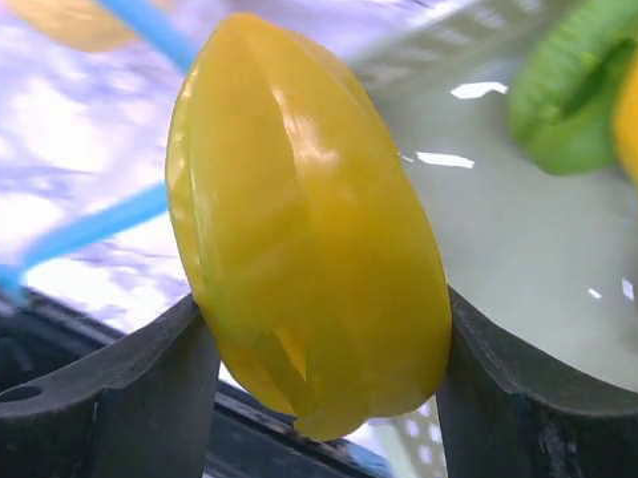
Q: What's the camera depth reading for the spot at [487, 307]?
A: Around 27.3 centimetres
Q: Can you tell if the spot at [545, 148] is closer to the camera than the spot at [72, 178]? Answer yes or no.
A: Yes
Q: Tell me how far into the scene the spot at [558, 343] sits, measured from the camera.
A: Around 26.2 centimetres
Q: Distance from the spot at [332, 408] to the spot at [487, 307]?
A: Around 18.5 centimetres
Q: Judging by depth only, is the spot at [346, 311] nearer to the viewer than the spot at [465, 39]? Answer yes or no.
A: Yes
Q: distance from camera to the spot at [332, 408]?
A: Around 10.9 centimetres
Q: how far between the spot at [558, 343] and the spot at [346, 311]
A: Around 20.6 centimetres
